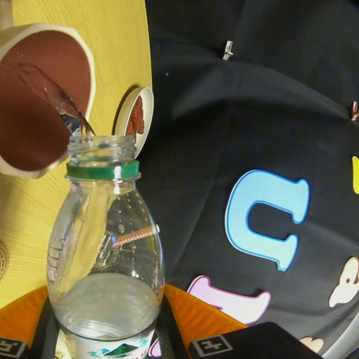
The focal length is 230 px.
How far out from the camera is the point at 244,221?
674 mm

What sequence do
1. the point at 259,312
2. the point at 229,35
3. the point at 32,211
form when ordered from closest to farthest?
the point at 32,211
the point at 259,312
the point at 229,35

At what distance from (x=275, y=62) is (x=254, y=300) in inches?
40.45

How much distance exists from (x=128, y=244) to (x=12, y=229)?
0.226m

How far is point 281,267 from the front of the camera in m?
0.646

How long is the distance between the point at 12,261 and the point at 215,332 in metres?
0.283

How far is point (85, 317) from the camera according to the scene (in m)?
0.080

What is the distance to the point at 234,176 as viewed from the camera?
722 millimetres

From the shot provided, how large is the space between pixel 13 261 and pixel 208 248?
1.676 feet

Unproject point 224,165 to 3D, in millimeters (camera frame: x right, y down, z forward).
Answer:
(148, -50, 733)

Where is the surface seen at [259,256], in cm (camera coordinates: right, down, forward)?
(26.0, 25.5, 64.6)

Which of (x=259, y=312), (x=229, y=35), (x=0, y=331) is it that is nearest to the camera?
(x=0, y=331)

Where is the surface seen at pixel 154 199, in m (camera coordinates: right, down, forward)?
(-0.071, 0.066, 0.664)

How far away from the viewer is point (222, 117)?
2.664 ft

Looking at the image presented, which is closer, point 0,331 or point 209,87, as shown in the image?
point 0,331

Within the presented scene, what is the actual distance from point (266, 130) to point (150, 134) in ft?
1.419

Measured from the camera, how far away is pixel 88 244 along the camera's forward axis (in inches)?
3.29

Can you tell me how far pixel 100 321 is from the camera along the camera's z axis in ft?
0.266

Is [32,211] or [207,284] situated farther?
[207,284]

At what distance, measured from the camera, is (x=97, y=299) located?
82 mm

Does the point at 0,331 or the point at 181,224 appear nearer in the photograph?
the point at 0,331

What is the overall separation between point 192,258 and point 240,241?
158mm

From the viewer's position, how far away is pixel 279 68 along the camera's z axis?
2.777 ft
